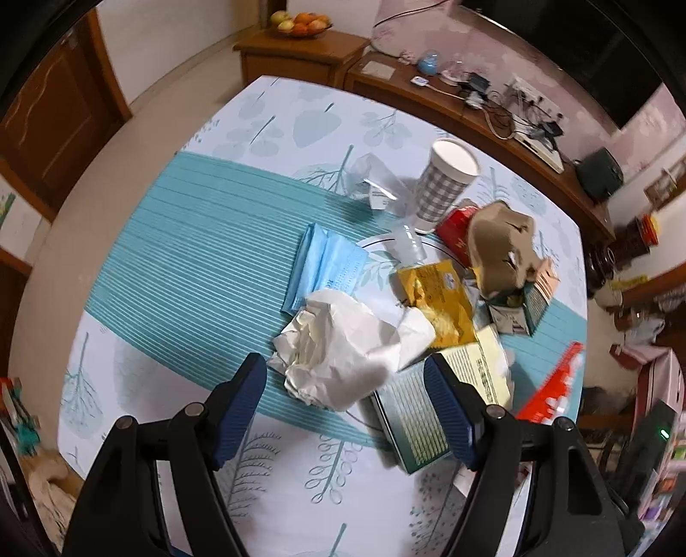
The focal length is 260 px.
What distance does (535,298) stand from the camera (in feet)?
0.723

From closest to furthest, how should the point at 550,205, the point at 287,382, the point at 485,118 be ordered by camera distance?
the point at 287,382 < the point at 550,205 < the point at 485,118

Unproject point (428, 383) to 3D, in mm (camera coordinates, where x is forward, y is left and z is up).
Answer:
(111, -40, -43)

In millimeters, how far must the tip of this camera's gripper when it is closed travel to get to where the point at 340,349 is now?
25

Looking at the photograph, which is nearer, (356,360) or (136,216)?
(356,360)

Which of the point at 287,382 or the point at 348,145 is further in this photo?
the point at 348,145

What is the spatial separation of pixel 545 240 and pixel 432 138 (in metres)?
0.235

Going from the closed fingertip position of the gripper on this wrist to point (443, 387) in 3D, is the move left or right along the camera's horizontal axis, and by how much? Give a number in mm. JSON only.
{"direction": "right", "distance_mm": 41}

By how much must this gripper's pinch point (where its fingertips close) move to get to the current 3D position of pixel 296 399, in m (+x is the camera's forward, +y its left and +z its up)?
(0.076, 0.038, -0.057)

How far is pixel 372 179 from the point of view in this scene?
22.3cm

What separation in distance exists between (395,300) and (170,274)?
0.220 m

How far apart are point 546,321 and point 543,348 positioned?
3.8 centimetres

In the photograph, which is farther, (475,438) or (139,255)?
(139,255)

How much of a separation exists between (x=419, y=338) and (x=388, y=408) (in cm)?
6.1

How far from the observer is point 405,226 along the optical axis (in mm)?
240

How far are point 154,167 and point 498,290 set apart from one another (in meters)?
1.469

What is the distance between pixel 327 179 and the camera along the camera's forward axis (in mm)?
274

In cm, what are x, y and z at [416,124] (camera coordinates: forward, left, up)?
(33.5, -11.4, 25.2)

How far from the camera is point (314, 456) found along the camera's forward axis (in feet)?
0.634

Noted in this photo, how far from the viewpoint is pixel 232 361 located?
207 millimetres

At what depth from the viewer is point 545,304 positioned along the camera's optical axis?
0.729 feet

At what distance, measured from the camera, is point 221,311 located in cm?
21.7

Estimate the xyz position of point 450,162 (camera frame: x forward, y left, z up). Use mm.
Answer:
(200, -96, 113)

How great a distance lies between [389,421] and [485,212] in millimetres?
213

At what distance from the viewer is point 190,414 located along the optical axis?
72mm

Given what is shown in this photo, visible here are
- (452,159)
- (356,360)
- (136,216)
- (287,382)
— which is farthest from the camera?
(136,216)

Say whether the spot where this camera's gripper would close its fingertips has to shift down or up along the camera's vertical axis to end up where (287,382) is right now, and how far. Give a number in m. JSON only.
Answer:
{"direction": "down", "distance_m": 0.032}
